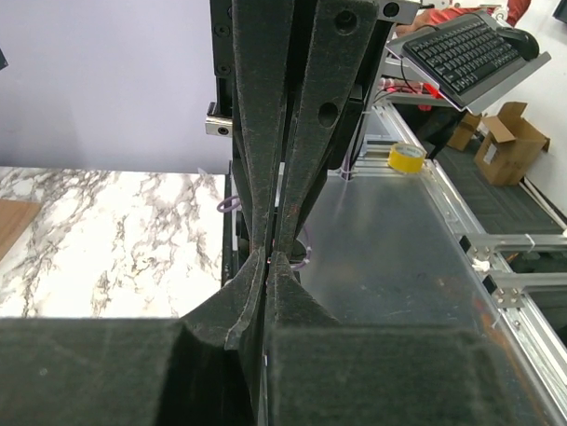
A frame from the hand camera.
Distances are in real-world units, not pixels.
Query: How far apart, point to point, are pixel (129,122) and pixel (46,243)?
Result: About 31.7 cm, straight-line.
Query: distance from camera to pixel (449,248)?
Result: The depth is 80.8 cm.
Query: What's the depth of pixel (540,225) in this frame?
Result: 223.3 cm or so.
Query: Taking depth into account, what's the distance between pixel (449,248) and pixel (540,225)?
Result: Estimated: 187.8 cm.
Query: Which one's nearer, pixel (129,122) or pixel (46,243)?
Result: Pixel (46,243) is in front.
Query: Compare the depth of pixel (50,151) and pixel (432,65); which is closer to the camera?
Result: It looks like pixel (432,65) is nearer.
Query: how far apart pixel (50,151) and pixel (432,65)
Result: Approximately 84.0 cm.
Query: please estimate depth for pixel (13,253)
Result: Roughly 66.1 cm.
